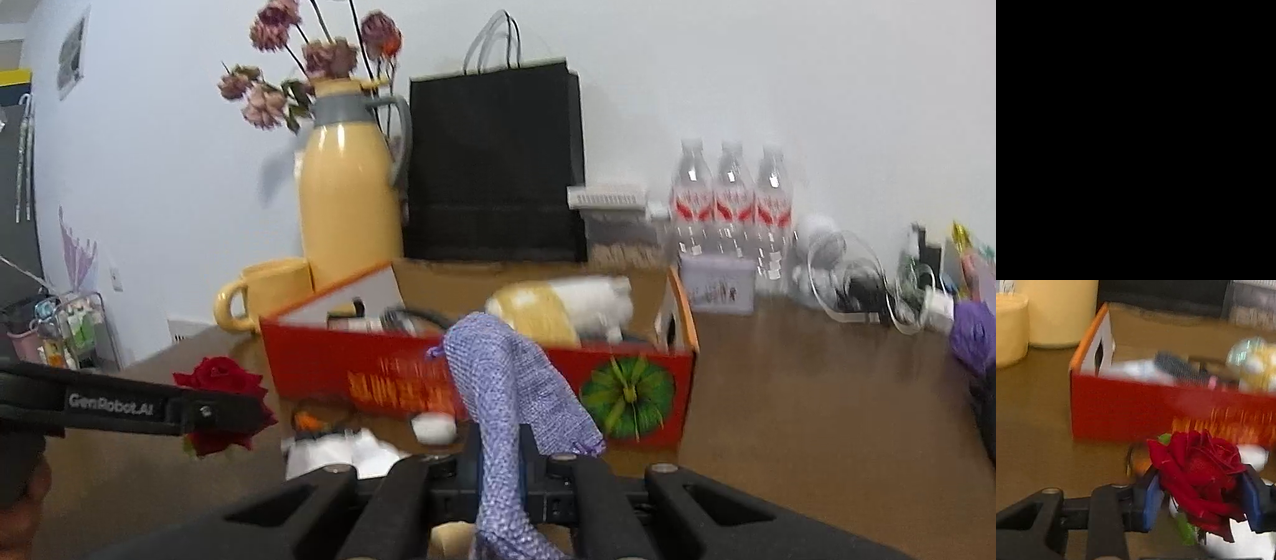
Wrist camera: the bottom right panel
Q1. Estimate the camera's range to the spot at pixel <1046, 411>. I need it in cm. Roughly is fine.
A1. approximately 33 centimeters

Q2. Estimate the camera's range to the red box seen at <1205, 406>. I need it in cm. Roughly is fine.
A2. approximately 26 centimeters

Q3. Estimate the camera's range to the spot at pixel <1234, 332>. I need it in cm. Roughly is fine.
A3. approximately 45 centimeters

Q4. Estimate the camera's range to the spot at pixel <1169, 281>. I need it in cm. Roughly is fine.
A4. approximately 55 centimeters

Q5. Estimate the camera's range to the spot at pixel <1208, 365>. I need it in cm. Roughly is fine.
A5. approximately 47 centimeters

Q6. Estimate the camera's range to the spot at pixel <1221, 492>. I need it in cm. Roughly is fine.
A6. approximately 13 centimeters

